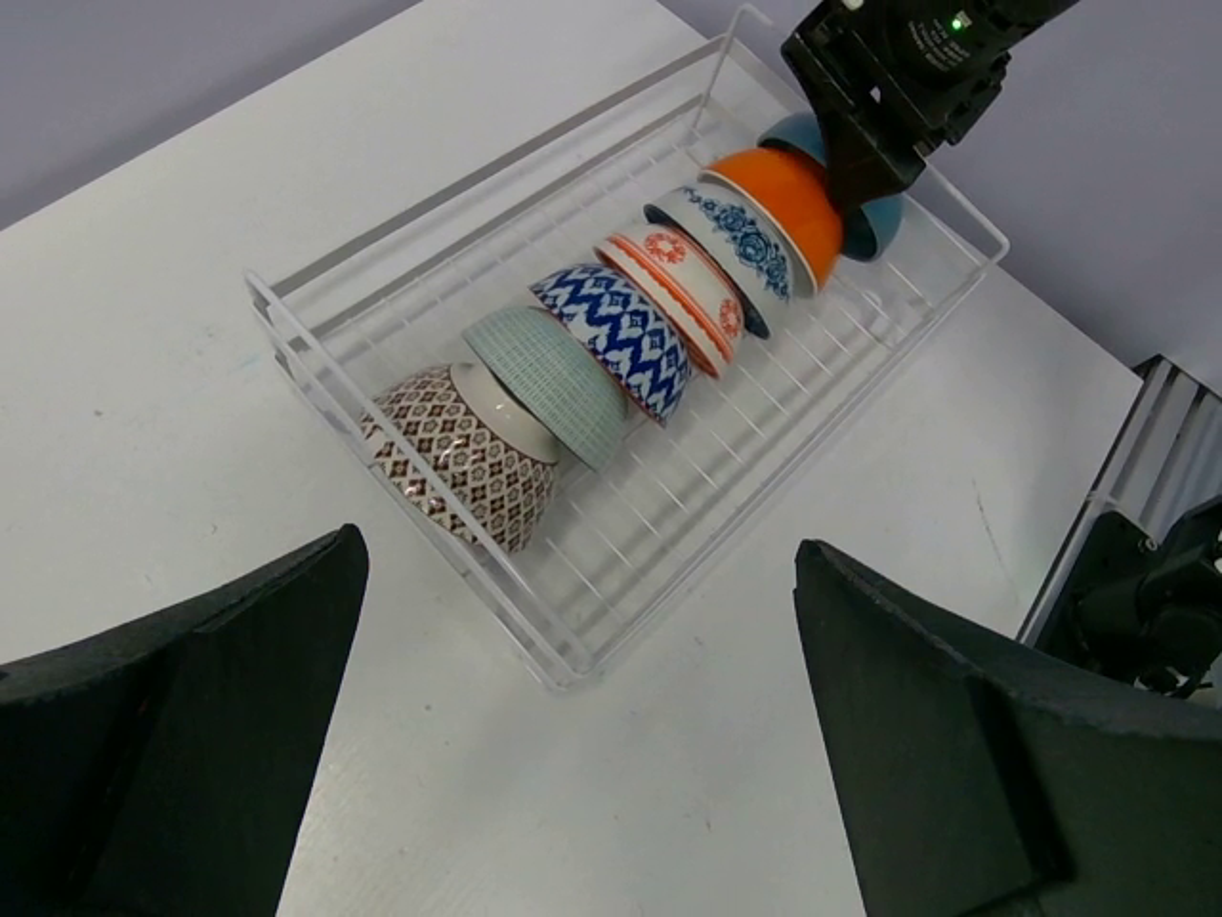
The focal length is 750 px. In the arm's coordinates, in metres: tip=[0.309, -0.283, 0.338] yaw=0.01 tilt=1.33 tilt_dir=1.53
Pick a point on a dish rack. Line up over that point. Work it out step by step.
Dish rack: at (379, 310)
Spot straight below the gripper: (480, 725)
Error right in the picture ≈ -0.094 m
Error up in the picture ≈ 0.270 m
Picture right, in the arm's axes = (cos(yaw), sin(yaw)) = (cos(0.01), sin(0.01)) = (1.000, 0.010)
Picture up, in the arm's axes = (-sin(yaw), cos(yaw)) = (-0.010, 1.000)
Move = error right · picture right + error up · picture up = -0.094 · (1.000, 0.010) + 0.270 · (-0.010, 1.000) = (-0.097, 0.269) m
Target = tip + move = (0.309, -0.283) + (-0.097, 0.269) = (0.212, -0.014) m
Distance to move = √((-0.097)² + 0.269²) = 0.286 m
Lined up before the move (within 0.02 m)? 0.286 ≥ 0.02, so no
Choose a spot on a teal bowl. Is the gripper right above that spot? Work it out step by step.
Teal bowl: at (541, 363)
Spot straight below the gripper: (480, 725)
Error right in the picture ≈ 0.009 m
Error up in the picture ≈ 0.160 m
Picture right, in the arm's axes = (cos(yaw), sin(yaw)) = (cos(0.01), sin(0.01)) = (1.000, 0.010)
Picture up, in the arm's axes = (-sin(yaw), cos(yaw)) = (-0.010, 1.000)
Move = error right · picture right + error up · picture up = 0.009 · (1.000, 0.010) + 0.160 · (-0.010, 1.000) = (0.007, 0.160) m
Target = tip + move = (0.309, -0.283) + (0.007, 0.160) = (0.316, -0.123) m
Distance to move = √(0.007² + 0.160²) = 0.160 m
Lined up (within 0.02 m)? 0.160 ≥ 0.02, so no
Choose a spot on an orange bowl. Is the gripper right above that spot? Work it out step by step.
Orange bowl: at (778, 180)
Spot straight below the gripper: (480, 725)
Error right in the picture ≈ 0.149 m
Error up in the picture ≈ 0.314 m
Picture right, in the arm's axes = (cos(yaw), sin(yaw)) = (cos(0.01), sin(0.01)) = (1.000, 0.010)
Picture up, in the arm's axes = (-sin(yaw), cos(yaw)) = (-0.010, 1.000)
Move = error right · picture right + error up · picture up = 0.149 · (1.000, 0.010) + 0.314 · (-0.010, 1.000) = (0.146, 0.315) m
Target = tip + move = (0.309, -0.283) + (0.146, 0.315) = (0.455, 0.032) m
Distance to move = √(0.146² + 0.315²) = 0.347 m
Lined up (within 0.02 m)? 0.347 ≥ 0.02, so no
